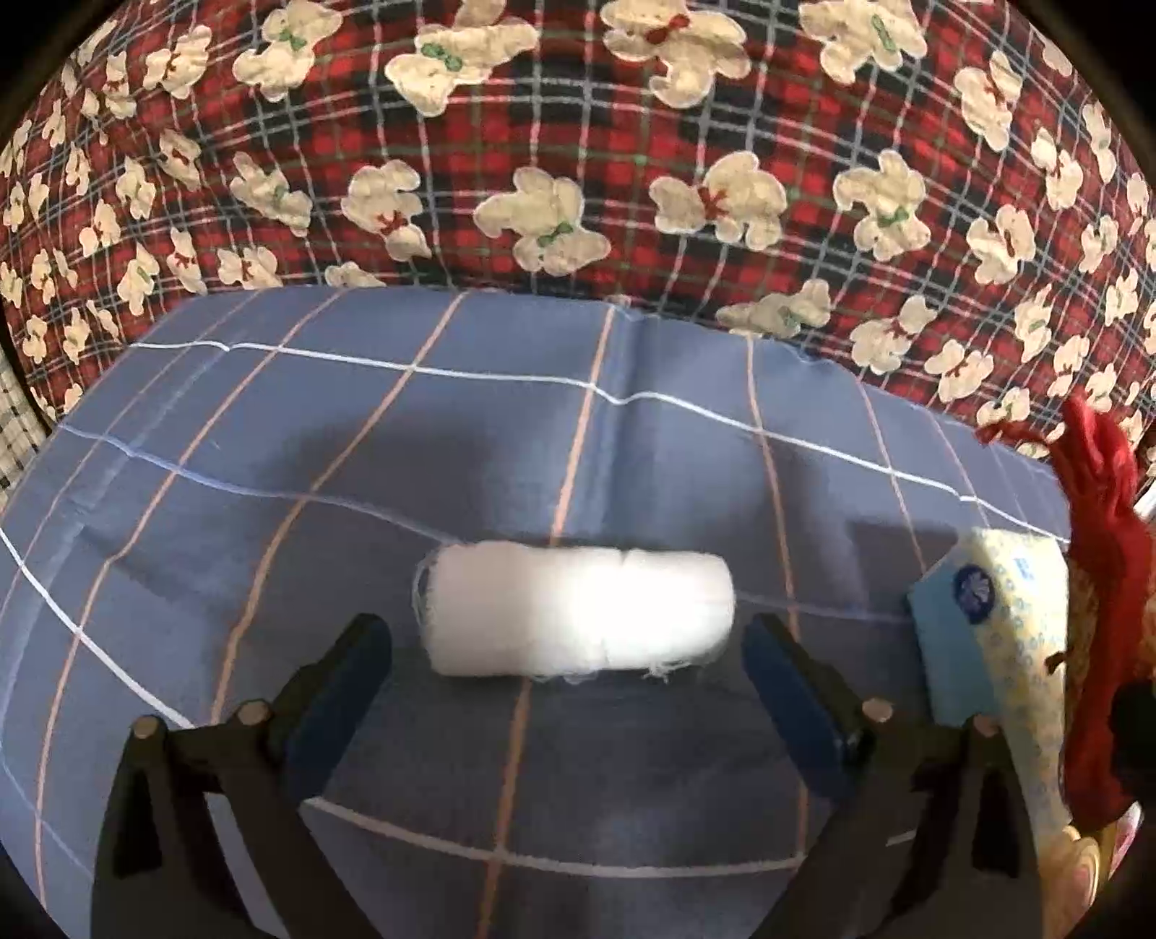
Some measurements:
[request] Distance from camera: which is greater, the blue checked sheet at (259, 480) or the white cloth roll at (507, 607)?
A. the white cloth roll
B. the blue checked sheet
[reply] B.
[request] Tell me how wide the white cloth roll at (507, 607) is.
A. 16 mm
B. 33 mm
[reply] B.
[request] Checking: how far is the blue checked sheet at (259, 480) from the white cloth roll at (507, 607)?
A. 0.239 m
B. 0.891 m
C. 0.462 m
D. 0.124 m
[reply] D.
